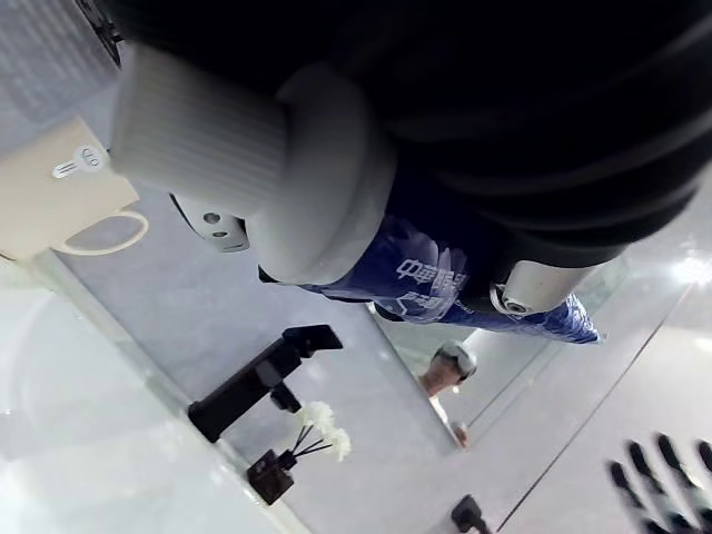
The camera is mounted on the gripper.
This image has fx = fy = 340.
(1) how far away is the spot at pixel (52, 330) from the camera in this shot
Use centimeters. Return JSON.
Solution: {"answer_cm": 29.6}
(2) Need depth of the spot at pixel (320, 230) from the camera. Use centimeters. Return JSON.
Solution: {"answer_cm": 6.4}
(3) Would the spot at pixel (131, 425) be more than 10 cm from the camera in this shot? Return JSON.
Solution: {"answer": true}
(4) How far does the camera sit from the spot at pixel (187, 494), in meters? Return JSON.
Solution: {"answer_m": 0.336}
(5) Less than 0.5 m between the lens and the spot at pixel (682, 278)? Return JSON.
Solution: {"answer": false}
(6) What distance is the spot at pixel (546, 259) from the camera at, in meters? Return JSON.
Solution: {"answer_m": 0.077}
